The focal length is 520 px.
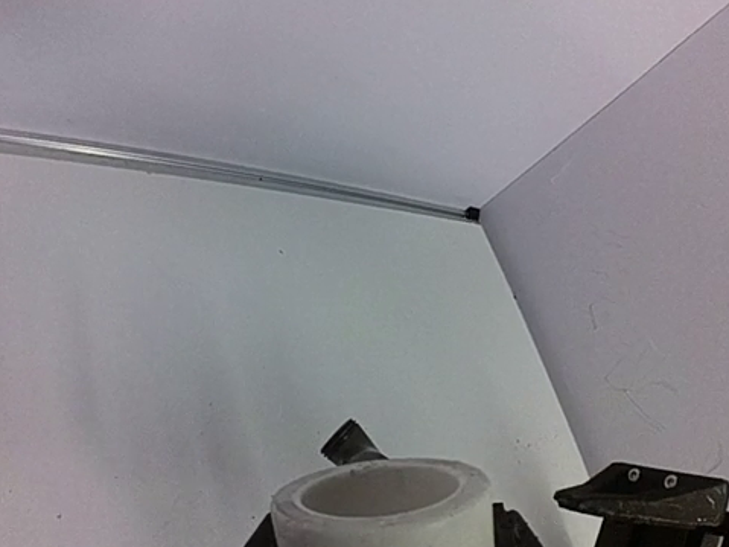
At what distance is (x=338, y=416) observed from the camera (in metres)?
0.56

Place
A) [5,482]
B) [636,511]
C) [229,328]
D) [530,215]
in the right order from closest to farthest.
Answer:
[636,511], [5,482], [229,328], [530,215]

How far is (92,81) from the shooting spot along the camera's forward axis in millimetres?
491

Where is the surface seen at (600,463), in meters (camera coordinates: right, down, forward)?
(0.401, 0.330, 0.786)

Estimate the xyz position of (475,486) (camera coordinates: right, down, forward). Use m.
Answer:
(0.018, 0.034, 0.077)

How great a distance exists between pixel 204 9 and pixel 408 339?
0.48 meters

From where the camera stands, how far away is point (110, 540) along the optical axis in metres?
0.35

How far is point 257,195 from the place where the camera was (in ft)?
2.19

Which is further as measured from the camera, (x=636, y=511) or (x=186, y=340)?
(x=186, y=340)

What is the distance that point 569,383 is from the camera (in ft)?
2.77

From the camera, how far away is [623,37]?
0.66 m

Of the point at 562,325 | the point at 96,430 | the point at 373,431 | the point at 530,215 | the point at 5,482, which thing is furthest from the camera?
the point at 530,215

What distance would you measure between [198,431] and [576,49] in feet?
2.29

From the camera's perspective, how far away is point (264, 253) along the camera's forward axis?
0.62 meters

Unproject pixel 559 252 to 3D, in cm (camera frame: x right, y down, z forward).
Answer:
(35.0, -3.8, 88.6)

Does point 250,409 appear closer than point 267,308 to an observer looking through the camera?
Yes

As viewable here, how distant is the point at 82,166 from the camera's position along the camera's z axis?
1.714 ft

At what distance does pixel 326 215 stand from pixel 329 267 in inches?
3.46

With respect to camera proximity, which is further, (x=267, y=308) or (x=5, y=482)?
(x=267, y=308)

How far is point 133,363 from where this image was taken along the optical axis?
0.45m

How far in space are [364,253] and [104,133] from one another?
0.39 meters

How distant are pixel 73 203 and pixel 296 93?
294mm

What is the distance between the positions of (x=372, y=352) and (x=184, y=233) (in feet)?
0.88
